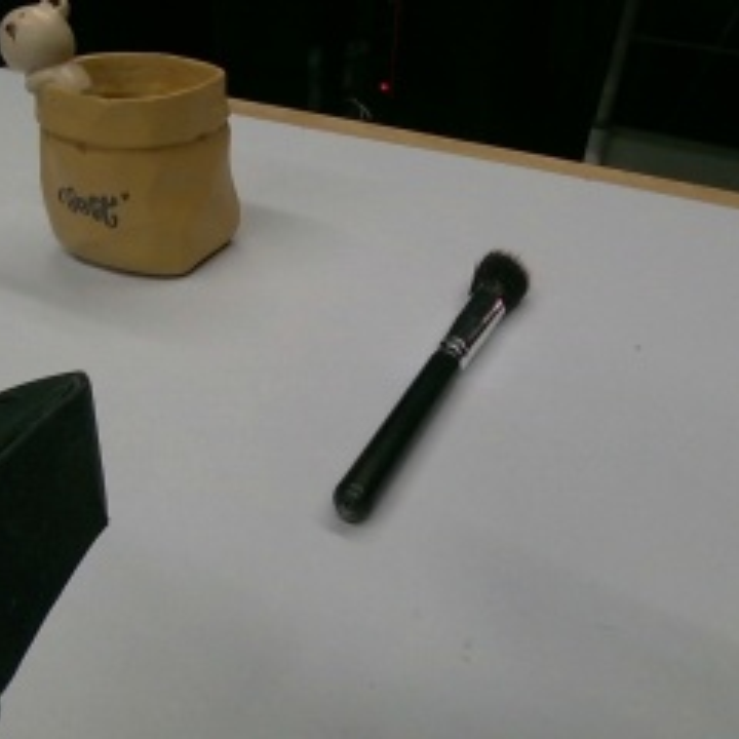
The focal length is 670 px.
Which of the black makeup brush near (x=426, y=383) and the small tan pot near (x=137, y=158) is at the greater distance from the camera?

the small tan pot

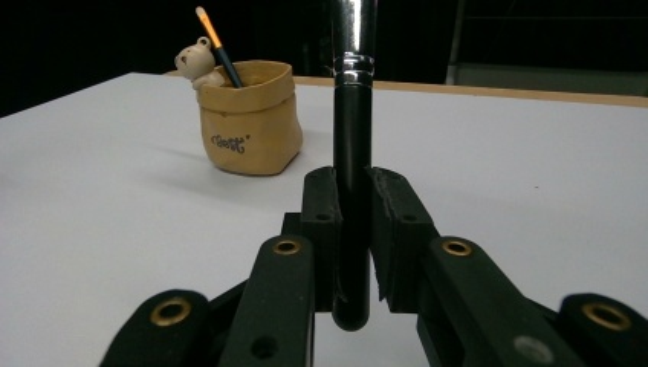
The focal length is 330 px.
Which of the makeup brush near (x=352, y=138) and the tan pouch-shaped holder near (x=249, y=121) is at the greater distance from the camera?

the tan pouch-shaped holder

